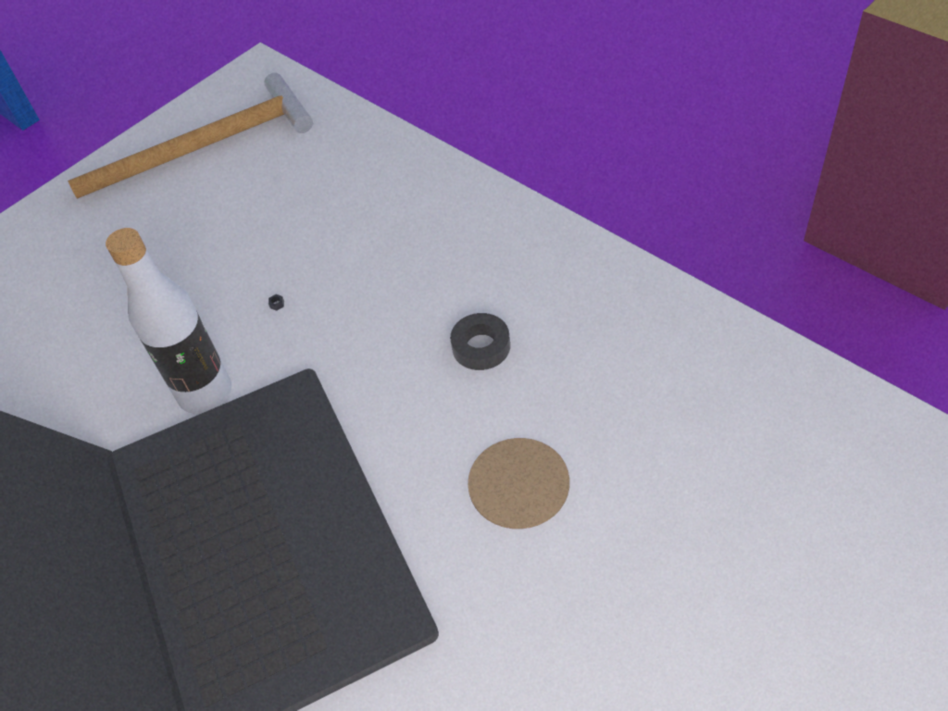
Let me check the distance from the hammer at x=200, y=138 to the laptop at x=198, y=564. 60.7 cm
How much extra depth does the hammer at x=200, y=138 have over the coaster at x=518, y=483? 33.3 cm
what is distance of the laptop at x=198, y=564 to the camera 89.7 cm
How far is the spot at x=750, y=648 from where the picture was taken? 81.6 cm
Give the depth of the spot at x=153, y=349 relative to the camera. 93.1 cm
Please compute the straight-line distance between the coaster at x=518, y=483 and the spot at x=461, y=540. 7.8 cm
